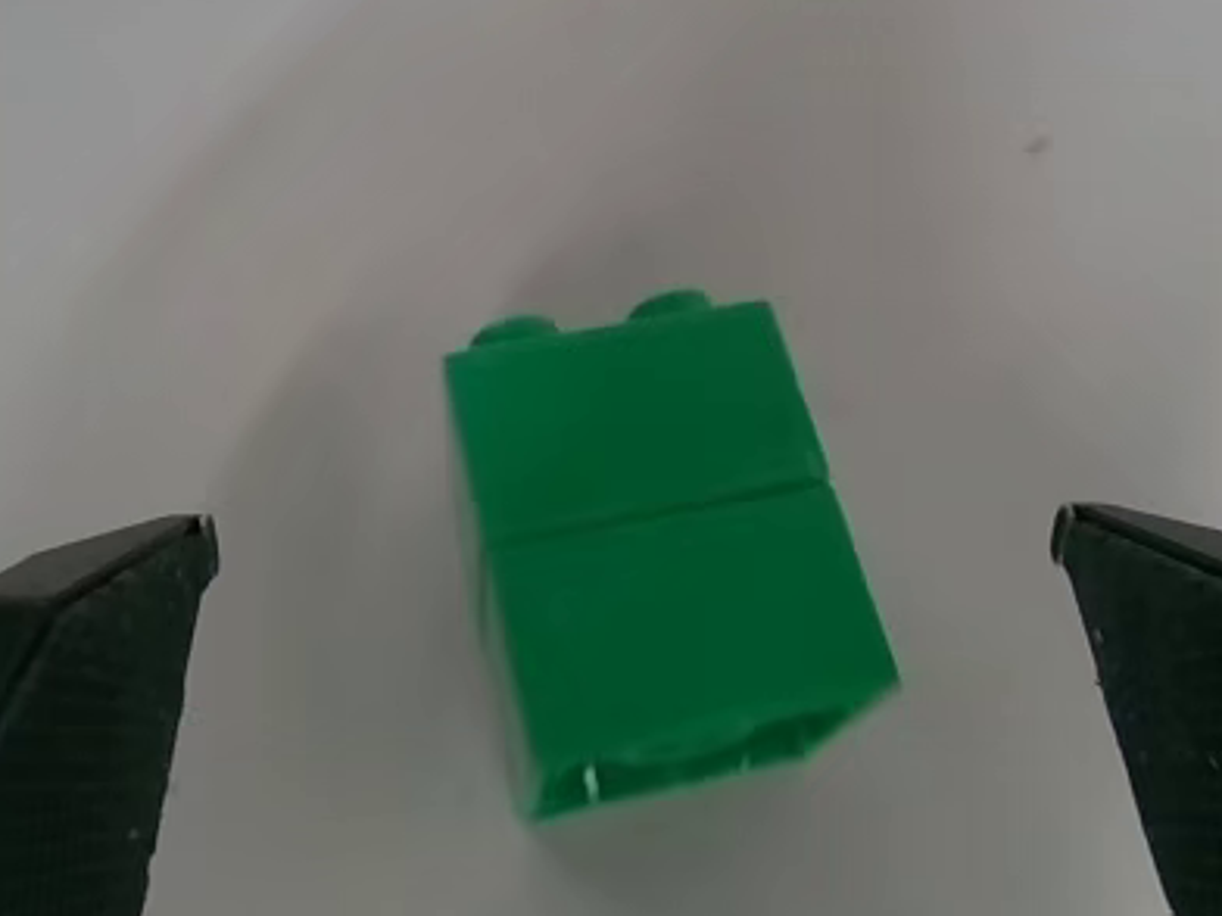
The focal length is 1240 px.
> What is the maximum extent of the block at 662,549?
4.7 cm
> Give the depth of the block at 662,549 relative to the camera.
10.7 cm
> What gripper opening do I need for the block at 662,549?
3.3 cm
